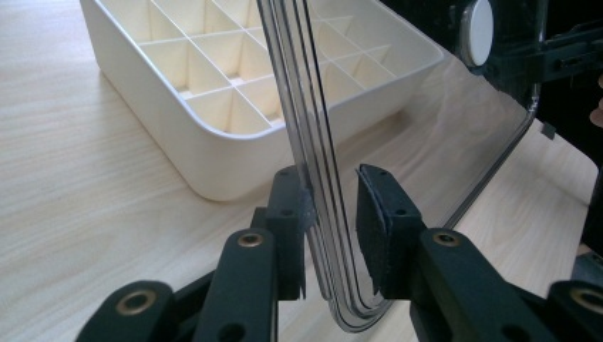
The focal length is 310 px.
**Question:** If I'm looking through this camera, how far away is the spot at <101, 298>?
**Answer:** 16.5 cm

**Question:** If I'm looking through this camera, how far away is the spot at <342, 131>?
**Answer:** 26.9 cm

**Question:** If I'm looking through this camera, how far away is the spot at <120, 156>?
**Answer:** 22.0 cm

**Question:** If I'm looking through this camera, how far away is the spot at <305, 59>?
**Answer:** 7.3 cm

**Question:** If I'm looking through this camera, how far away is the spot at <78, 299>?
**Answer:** 16.2 cm

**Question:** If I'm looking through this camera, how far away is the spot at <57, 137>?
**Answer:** 21.3 cm

